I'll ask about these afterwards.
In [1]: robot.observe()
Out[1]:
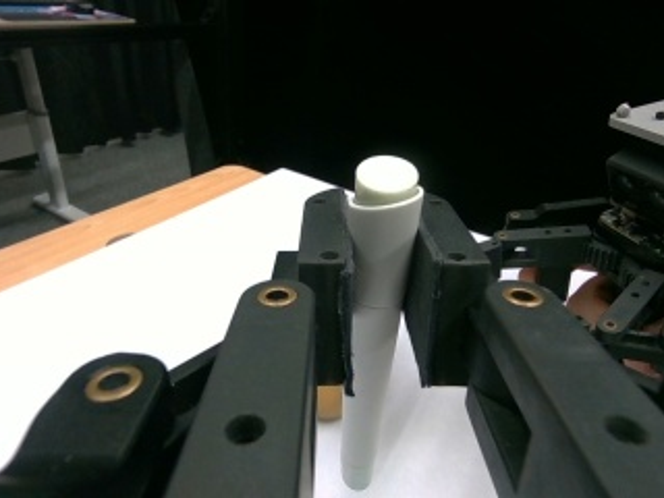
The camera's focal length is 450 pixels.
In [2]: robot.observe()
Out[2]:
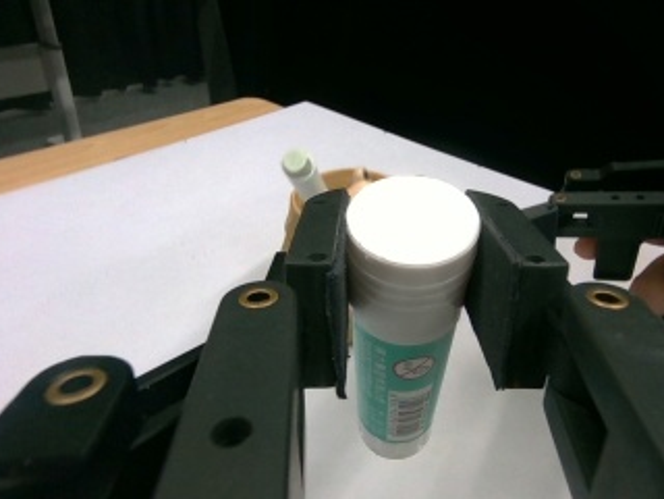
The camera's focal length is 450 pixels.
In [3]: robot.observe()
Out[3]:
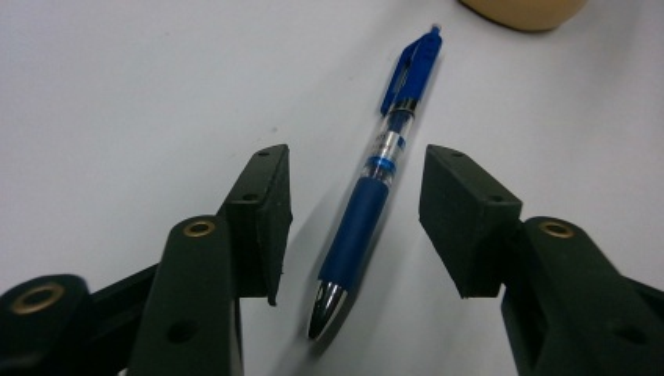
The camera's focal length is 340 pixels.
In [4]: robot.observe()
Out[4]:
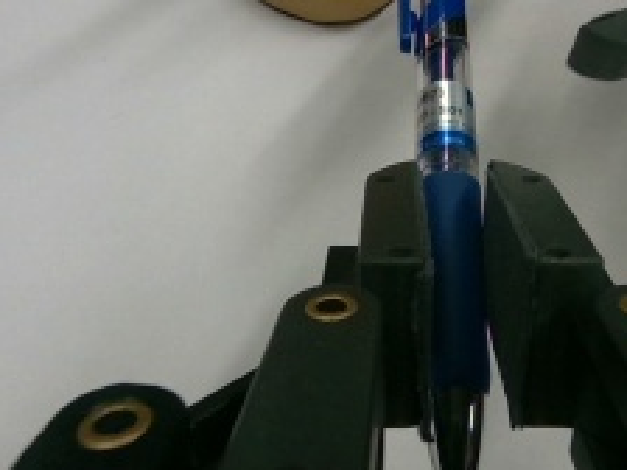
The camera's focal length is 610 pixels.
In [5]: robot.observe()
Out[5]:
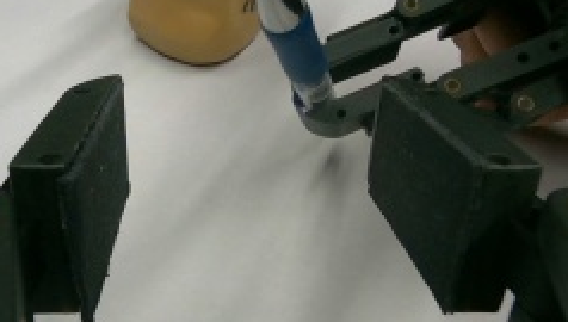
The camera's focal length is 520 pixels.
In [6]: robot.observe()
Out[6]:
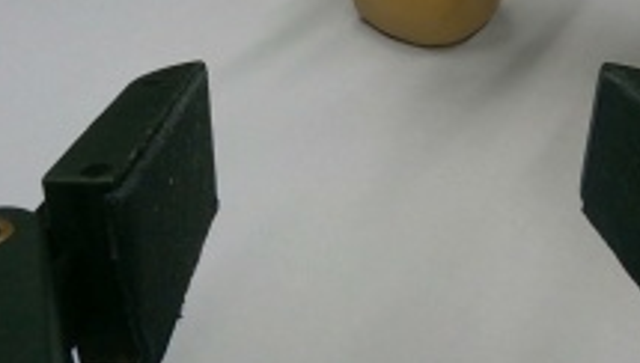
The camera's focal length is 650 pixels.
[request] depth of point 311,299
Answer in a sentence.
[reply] It's about 21 centimeters away.
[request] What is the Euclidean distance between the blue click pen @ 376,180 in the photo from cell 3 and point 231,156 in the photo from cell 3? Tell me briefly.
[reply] Estimated: 6 centimeters.
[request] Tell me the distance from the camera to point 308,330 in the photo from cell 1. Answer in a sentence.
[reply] It's about 7 centimeters away.
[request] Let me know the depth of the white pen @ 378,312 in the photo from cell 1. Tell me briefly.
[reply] Maybe 11 centimeters.
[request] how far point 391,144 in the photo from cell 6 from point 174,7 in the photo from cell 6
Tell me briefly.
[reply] 15 centimeters
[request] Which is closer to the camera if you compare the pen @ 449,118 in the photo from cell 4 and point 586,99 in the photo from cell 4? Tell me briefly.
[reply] Should be the pen @ 449,118 in the photo from cell 4.
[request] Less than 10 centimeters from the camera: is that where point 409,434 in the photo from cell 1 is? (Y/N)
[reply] N.
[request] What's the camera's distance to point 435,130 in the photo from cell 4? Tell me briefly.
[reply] Around 10 centimeters.
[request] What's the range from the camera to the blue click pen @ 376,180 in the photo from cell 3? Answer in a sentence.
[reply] The camera is 12 centimeters from the blue click pen @ 376,180 in the photo from cell 3.
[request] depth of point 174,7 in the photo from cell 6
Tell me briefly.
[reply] Maybe 34 centimeters.
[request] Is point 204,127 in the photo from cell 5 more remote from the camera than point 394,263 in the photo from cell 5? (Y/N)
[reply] Y.
